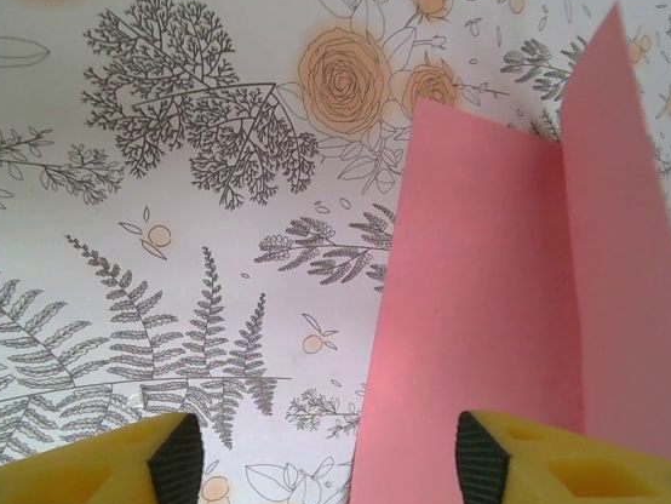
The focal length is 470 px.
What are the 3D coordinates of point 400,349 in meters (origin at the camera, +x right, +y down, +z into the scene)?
(0.029, 0.043, 0.211)

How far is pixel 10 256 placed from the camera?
139 millimetres

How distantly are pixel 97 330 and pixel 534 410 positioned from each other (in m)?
0.197

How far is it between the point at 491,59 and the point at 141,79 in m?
0.151

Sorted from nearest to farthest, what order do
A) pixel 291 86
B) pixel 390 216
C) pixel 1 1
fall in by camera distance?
pixel 1 1
pixel 291 86
pixel 390 216

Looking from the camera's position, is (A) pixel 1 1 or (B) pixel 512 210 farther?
(B) pixel 512 210

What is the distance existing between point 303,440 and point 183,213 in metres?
0.105

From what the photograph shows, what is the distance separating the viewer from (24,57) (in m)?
0.135

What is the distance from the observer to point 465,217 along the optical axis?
0.217m

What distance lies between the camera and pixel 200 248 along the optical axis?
0.166 m

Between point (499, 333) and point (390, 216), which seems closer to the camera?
point (390, 216)

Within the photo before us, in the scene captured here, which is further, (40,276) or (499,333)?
(499,333)

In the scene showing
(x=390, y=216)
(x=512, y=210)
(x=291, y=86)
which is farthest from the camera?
(x=512, y=210)

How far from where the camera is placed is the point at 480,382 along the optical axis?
22.8 cm

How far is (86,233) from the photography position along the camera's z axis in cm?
14.8

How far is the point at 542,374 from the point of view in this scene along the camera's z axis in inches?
9.27

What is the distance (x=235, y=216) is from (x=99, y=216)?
4.5cm

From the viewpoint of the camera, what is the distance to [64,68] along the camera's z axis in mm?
140

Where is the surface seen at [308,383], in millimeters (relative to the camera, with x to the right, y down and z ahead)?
(-11, 54, 192)

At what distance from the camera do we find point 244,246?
0.173 meters

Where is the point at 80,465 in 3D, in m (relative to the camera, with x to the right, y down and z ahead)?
(-0.038, 0.032, 0.068)

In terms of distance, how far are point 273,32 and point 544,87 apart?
14.0 cm
